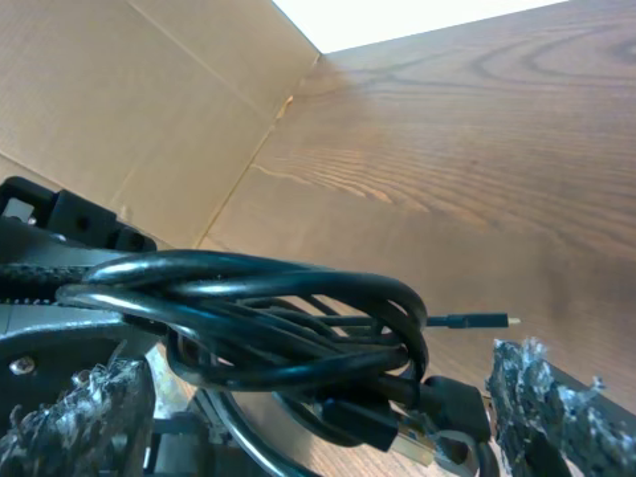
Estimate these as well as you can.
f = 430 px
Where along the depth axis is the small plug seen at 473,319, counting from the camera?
Around 46.0 cm.
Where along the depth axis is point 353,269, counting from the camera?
Around 62.7 cm.
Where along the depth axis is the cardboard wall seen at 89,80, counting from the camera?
Around 83.4 cm.
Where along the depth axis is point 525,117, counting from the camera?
Around 54.4 cm.
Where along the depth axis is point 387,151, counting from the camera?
Around 70.4 cm.
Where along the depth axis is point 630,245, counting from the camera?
Around 39.0 cm.
